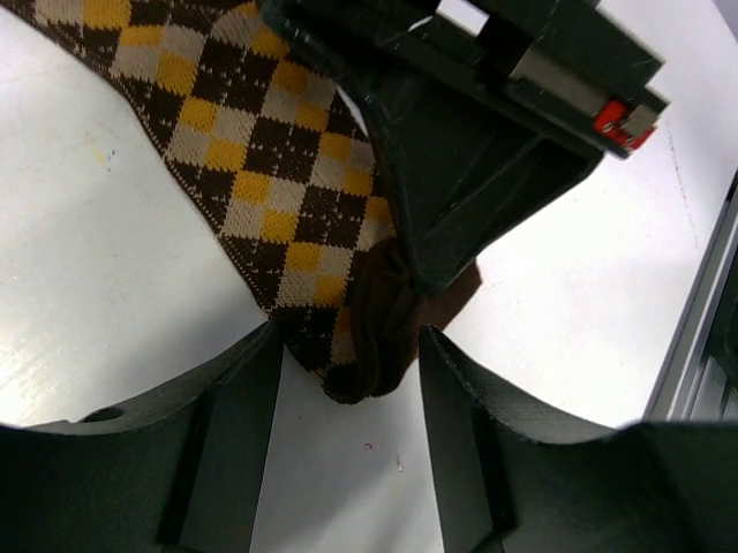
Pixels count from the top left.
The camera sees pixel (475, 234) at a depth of 6.3 inches.
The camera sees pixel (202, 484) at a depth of 3.1 inches.
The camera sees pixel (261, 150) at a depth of 6.4 inches.
